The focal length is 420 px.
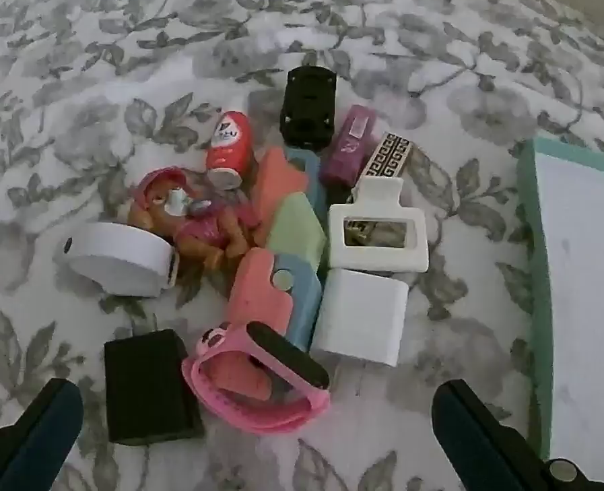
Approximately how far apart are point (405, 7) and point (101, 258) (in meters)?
0.36

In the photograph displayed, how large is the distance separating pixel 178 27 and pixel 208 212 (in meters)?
0.24

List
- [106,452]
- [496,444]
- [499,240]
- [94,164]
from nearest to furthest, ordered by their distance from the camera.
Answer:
1. [496,444]
2. [106,452]
3. [499,240]
4. [94,164]

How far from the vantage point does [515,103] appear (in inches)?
11.17

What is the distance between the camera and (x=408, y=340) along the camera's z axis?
20.9 cm

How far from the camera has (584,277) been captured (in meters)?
0.22

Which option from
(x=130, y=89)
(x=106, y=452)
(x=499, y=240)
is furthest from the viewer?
(x=130, y=89)

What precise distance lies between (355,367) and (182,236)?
112mm

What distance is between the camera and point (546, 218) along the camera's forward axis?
239mm

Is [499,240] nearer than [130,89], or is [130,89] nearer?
[499,240]

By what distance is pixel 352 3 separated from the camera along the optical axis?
35.7 centimetres

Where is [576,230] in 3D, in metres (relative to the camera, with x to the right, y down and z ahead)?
(0.186, -0.012, 0.235)

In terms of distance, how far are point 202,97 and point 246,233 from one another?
14.1 cm

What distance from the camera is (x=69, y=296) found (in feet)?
0.72

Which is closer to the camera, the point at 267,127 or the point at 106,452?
the point at 106,452

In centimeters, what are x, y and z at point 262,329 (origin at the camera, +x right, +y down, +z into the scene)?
(-1.7, 3.6, 17.6)

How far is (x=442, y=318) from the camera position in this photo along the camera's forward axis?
214 millimetres

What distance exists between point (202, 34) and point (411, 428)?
0.35m

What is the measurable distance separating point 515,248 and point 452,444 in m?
0.18

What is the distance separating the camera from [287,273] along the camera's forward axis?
195 millimetres

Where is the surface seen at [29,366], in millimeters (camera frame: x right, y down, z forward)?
(-159, 71, 198)

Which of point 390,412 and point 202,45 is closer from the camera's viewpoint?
point 390,412

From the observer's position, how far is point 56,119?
0.29 metres
